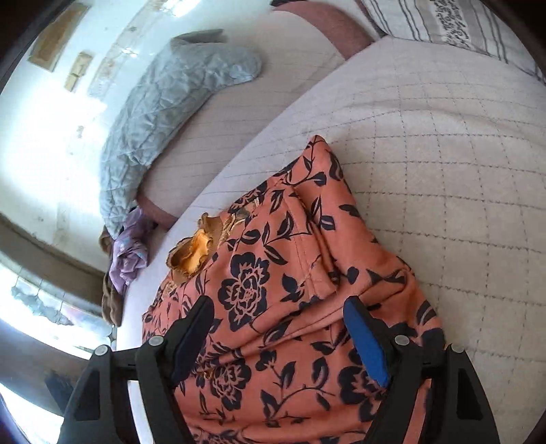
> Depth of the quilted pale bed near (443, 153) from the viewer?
126 millimetres
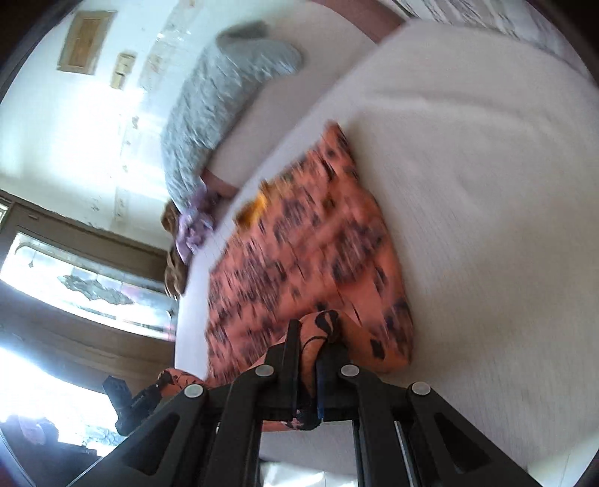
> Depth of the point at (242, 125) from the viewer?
547 millimetres
